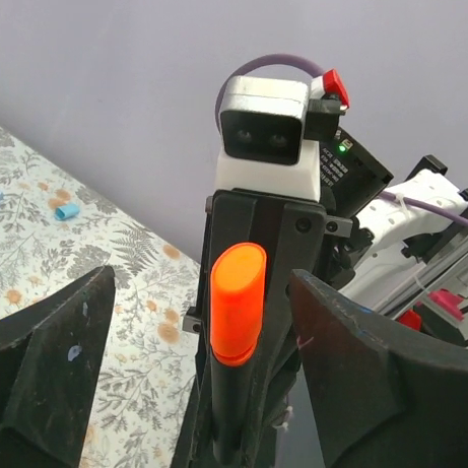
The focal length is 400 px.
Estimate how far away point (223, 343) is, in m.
0.13
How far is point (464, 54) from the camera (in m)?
0.64
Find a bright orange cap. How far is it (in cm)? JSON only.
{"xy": [238, 275], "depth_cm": 12.3}
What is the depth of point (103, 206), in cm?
79.7
